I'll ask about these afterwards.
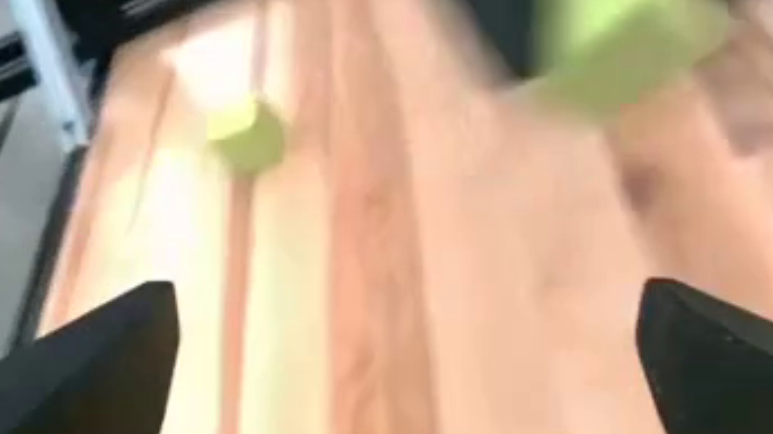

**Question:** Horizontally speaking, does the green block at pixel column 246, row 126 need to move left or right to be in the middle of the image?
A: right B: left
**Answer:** A

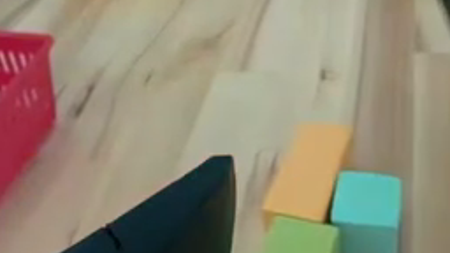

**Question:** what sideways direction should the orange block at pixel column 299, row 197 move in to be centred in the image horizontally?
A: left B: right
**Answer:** A

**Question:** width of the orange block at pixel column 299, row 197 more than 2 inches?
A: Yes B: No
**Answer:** B

